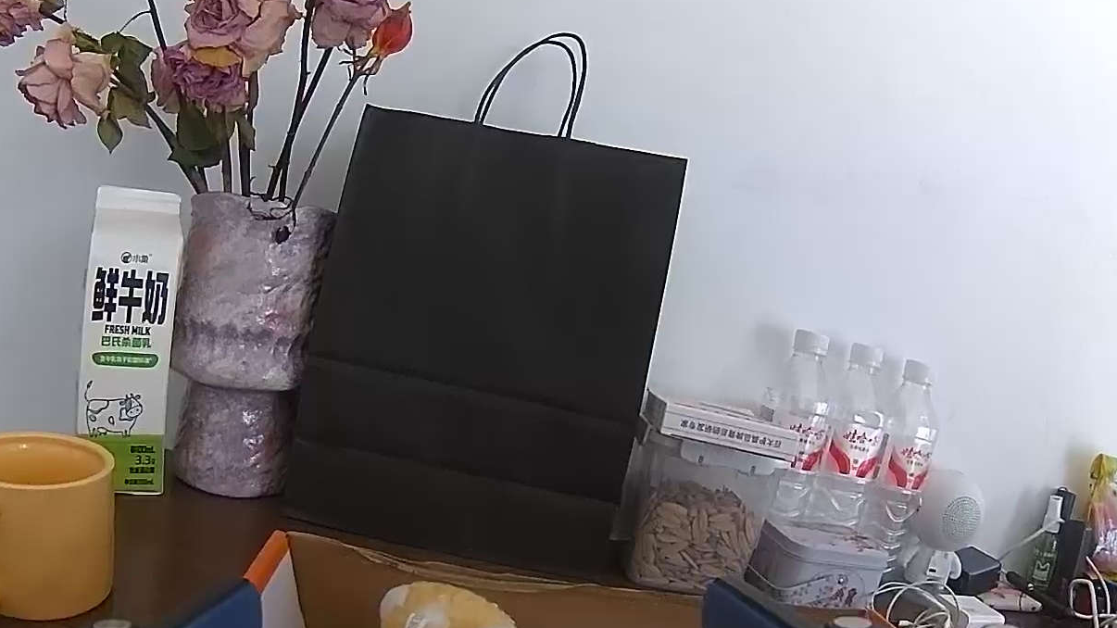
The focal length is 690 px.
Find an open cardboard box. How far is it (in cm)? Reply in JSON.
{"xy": [340, 564], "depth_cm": 32.0}
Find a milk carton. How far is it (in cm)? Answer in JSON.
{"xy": [129, 342], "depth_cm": 46.1}
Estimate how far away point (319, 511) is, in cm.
52.6
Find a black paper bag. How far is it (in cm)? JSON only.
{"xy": [488, 351], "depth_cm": 50.4}
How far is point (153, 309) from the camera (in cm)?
46.6
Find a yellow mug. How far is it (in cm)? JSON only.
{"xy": [34, 527], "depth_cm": 28.3}
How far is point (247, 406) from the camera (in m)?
0.526
